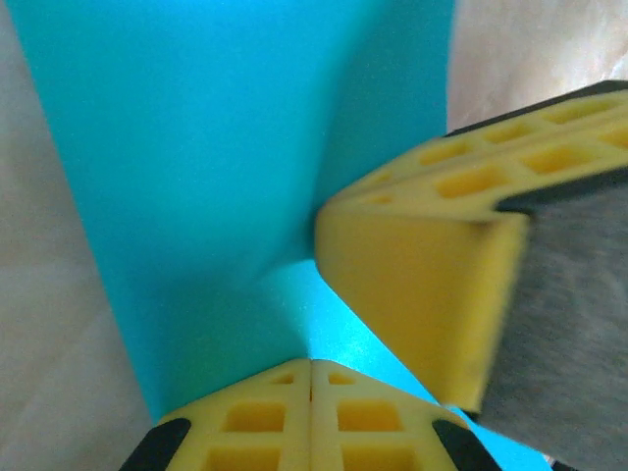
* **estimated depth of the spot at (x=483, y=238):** 47 mm
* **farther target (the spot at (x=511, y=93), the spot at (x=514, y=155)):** The spot at (x=511, y=93)
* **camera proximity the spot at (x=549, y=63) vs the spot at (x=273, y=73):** The spot at (x=273, y=73)
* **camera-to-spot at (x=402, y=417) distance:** 66 mm
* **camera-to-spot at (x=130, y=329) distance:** 64 mm
